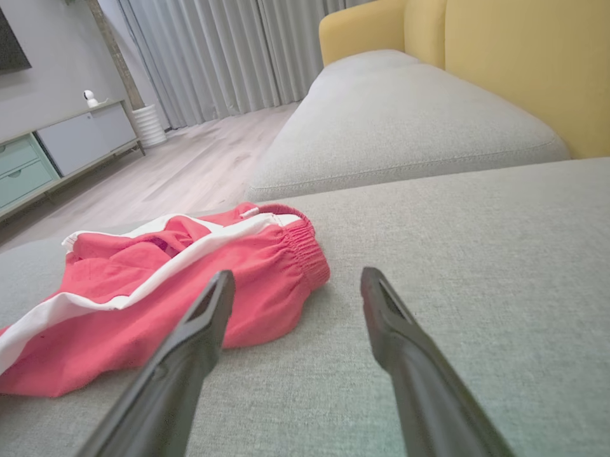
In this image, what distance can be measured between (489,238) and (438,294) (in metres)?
0.073

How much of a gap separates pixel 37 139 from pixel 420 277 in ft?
8.336

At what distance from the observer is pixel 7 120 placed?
2.051m

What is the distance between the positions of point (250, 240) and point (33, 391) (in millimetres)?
173

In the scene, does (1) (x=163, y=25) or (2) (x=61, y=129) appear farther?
(1) (x=163, y=25)

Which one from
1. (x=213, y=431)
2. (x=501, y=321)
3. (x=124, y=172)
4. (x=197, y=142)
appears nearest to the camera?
(x=213, y=431)

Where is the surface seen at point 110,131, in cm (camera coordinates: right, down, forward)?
(-157.7, -78.8, 252.8)

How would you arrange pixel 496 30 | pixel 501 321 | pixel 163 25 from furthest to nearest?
pixel 163 25
pixel 496 30
pixel 501 321

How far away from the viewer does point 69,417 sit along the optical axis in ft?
0.560

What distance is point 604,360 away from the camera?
14.1cm

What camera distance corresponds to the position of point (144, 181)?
2.129 meters

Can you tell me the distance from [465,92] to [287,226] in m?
0.706

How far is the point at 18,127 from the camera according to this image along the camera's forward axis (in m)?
2.110

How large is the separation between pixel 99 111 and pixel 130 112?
0.498 metres

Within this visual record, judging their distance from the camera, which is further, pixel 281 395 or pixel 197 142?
pixel 197 142

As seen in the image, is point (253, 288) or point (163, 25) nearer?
point (253, 288)

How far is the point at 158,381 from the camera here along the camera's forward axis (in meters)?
0.064

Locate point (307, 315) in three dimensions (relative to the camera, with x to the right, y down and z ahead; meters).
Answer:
(0.001, 0.057, 0.200)

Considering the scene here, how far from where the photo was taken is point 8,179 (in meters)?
1.731

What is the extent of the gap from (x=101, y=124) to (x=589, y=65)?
9.438ft

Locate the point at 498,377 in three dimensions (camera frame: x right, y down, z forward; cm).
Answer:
(9.2, 7.1, 14.4)

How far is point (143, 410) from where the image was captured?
2.26 inches

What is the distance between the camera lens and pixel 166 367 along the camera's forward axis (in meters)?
0.068
